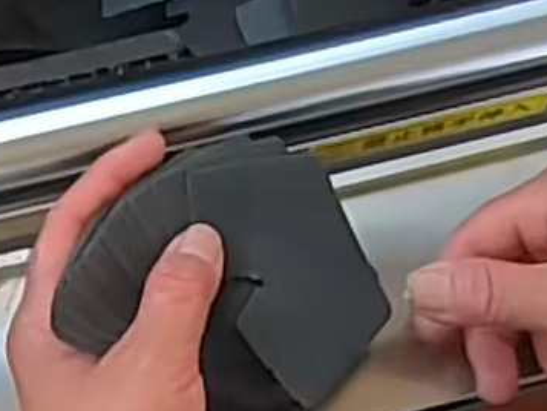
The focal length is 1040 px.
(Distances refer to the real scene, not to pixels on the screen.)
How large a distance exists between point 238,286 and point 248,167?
0.136 ft

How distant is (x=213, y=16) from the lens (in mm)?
502

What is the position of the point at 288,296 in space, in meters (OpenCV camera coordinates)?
(0.005, 0.031, 0.365)

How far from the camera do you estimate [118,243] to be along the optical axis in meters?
0.346

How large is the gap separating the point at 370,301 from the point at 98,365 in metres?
0.102

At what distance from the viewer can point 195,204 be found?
36.1cm

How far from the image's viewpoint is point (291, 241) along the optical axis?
370mm

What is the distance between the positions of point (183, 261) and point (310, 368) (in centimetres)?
5.9

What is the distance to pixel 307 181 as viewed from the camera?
1.229 feet

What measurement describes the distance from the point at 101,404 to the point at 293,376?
0.072m

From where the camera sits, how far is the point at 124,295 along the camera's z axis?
34.0 cm

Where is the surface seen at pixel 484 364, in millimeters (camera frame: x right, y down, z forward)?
(76, 57, 384)

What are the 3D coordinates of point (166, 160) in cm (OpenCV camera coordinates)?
(-3.7, -1.6, 36.2)

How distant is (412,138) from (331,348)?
0.096 metres

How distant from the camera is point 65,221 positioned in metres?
0.350

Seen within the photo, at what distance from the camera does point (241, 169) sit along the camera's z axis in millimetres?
368

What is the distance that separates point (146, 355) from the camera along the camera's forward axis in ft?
1.052

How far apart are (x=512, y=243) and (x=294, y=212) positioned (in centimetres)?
7.6
